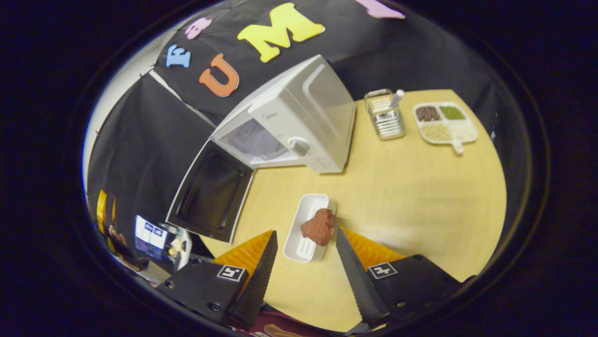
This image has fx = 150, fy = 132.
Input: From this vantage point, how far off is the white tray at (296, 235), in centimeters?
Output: 29.8 cm
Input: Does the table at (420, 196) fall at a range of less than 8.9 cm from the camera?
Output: Nope
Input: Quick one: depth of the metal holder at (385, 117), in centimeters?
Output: 30.1 cm
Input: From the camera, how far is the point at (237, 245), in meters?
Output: 0.438 m
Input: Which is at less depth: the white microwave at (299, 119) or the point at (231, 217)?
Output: The white microwave at (299, 119)
